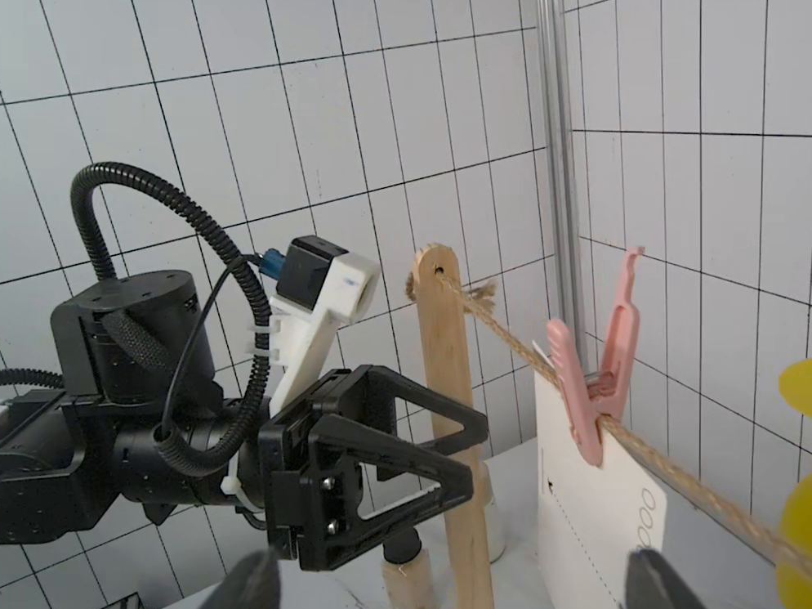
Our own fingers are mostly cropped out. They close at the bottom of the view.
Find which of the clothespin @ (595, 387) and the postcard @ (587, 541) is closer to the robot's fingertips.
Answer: The clothespin
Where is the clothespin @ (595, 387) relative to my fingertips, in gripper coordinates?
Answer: Right 0.053 m; down 0.042 m; forward 0.102 m
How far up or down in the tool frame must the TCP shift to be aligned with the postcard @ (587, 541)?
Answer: Down 0.125 m
